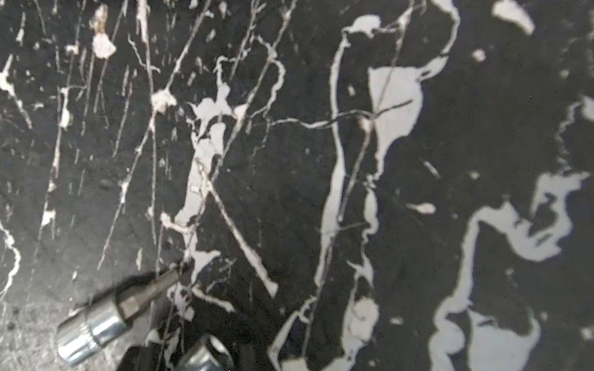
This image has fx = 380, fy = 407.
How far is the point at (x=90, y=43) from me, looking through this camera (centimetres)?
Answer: Looks like 9.5 centimetres.
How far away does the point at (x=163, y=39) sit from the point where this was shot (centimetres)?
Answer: I'd estimate 9.9 centimetres.
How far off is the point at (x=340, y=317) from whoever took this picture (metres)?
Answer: Maybe 0.107 metres.
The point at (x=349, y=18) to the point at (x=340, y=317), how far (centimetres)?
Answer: Approximately 7.4 centimetres.
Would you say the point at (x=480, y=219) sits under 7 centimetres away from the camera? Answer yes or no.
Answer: No
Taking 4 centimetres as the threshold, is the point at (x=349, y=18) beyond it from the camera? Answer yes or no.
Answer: Yes
